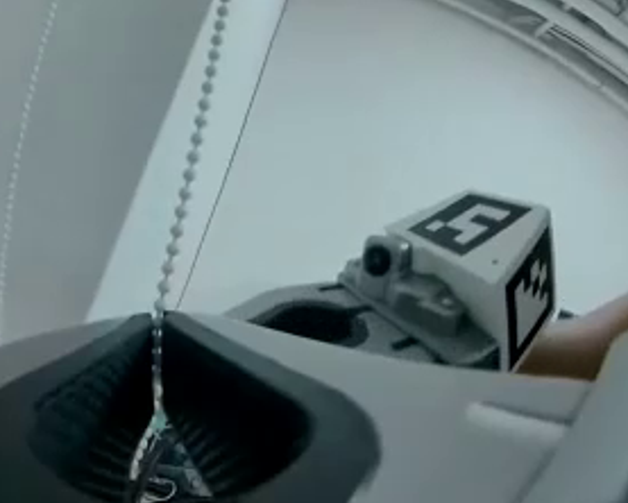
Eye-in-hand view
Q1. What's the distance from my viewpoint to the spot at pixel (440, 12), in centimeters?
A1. 186.5 cm

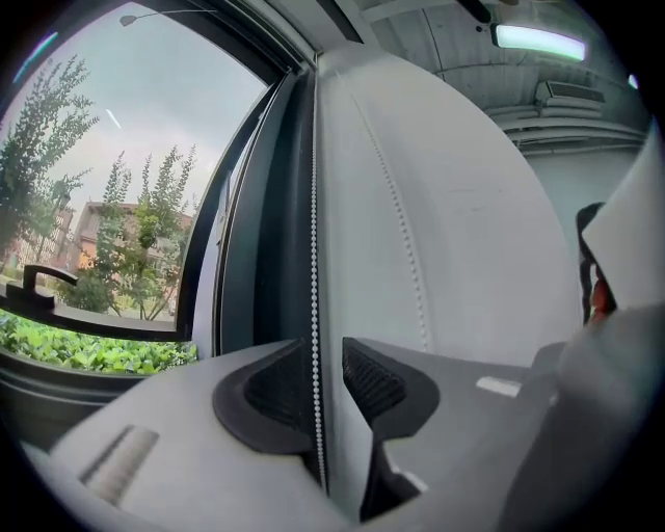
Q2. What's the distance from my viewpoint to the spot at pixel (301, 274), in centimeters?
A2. 14.6 cm

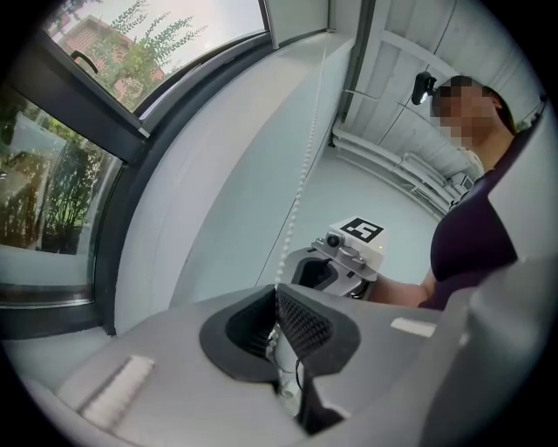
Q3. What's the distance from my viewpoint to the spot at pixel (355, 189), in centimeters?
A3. 171.9 cm

